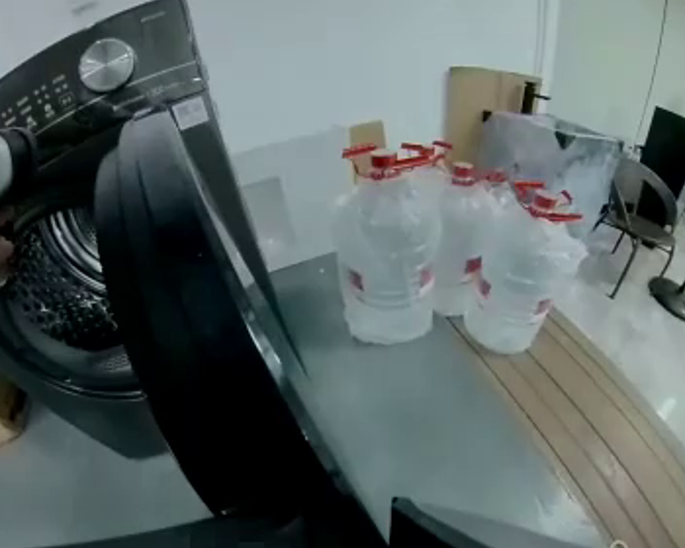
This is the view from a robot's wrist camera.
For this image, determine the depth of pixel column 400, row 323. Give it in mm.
about 857 mm
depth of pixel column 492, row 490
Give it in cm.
about 50.5 cm
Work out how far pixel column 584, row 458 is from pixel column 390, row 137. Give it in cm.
about 147.3 cm
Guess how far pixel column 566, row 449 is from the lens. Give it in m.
about 0.603 m
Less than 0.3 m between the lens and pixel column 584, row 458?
no
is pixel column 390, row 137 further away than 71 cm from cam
yes
